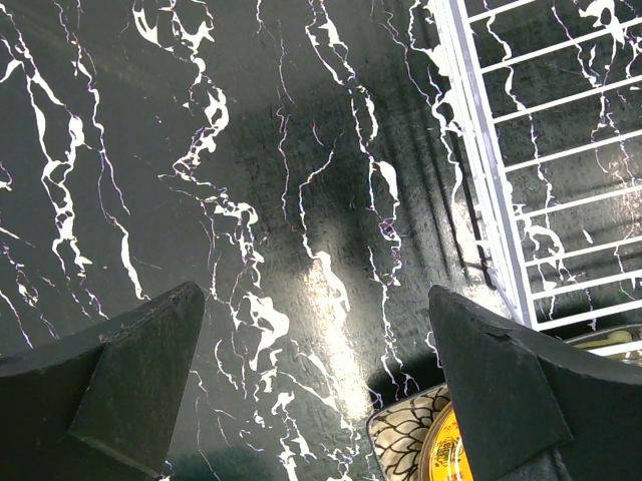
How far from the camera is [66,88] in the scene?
27.5cm

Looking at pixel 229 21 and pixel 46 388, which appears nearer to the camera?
pixel 46 388

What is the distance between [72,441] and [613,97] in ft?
1.01

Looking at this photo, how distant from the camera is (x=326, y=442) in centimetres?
28.9

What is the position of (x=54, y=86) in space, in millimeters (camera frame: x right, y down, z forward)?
(-191, -113, 276)

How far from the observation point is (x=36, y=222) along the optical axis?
0.29m

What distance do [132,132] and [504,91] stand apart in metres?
0.25

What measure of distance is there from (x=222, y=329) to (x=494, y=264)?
19.5 cm

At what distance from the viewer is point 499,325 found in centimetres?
10.3

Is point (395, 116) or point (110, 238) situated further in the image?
point (110, 238)

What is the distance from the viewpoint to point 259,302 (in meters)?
0.28

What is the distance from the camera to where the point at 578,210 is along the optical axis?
249mm

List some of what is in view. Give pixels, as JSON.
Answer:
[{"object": "rack", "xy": [492, 150]}]

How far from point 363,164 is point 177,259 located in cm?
14.9

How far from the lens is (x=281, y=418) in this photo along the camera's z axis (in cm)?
29.1

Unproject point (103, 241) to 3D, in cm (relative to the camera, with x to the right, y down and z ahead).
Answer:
(-16.2, -0.2, 28.8)

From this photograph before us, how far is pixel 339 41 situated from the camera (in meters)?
0.25

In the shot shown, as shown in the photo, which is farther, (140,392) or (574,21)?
(574,21)
